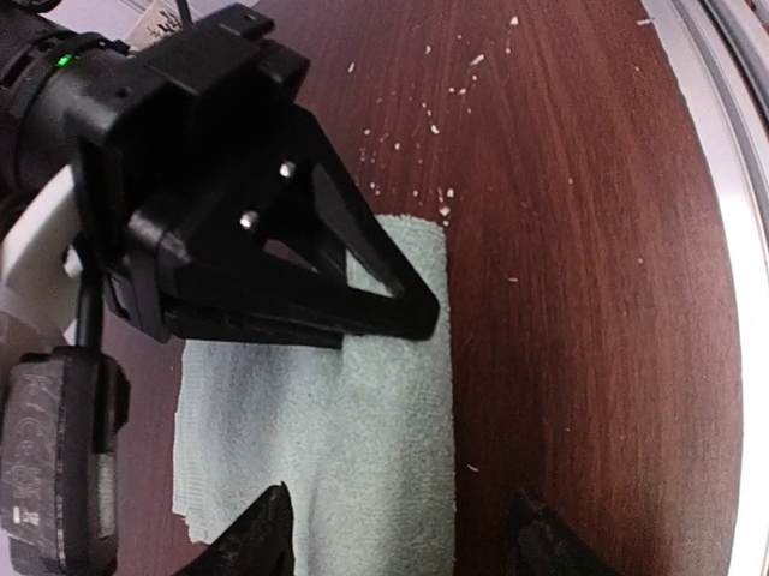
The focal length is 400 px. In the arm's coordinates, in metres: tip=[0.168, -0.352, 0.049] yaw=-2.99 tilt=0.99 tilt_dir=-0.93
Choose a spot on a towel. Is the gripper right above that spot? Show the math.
Towel: at (351, 426)
Spot straight below the gripper: (421, 505)
Error right in the picture: about -0.016 m
Error up in the picture: about 0.022 m
Picture right, in the arm's axes = (cos(yaw), sin(yaw)) = (cos(-2.99), sin(-2.99)) = (-0.989, -0.151)
Picture up, in the arm's axes = (-sin(yaw), cos(yaw)) = (0.151, -0.989)
Move = error right * picture right + error up * picture up = -0.016 * (-0.989, -0.151) + 0.022 * (0.151, -0.989) = (0.019, -0.019) m
Goal = tip + move = (0.168, -0.352) + (0.019, -0.019) = (0.187, -0.371) m
Length of the move = sqrt(0.019^2 + (-0.019)^2) = 0.027 m
Lined up (within 0.02 m)? 0.027 >= 0.02, so no
